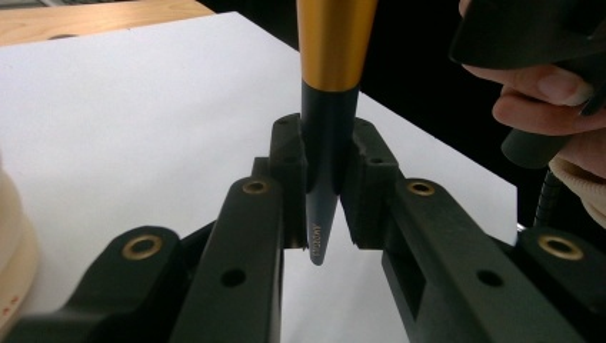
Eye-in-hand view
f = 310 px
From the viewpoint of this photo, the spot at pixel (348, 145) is 93 mm away.
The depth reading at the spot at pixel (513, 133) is 161 mm.
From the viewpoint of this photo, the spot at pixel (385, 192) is 85 mm away.
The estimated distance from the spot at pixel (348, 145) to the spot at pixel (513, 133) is 119 mm.
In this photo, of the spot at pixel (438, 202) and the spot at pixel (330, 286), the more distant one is the spot at pixel (330, 286).
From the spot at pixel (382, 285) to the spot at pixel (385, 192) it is 178 mm.
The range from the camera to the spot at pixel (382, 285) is 239 mm.
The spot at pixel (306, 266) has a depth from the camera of 227 mm.
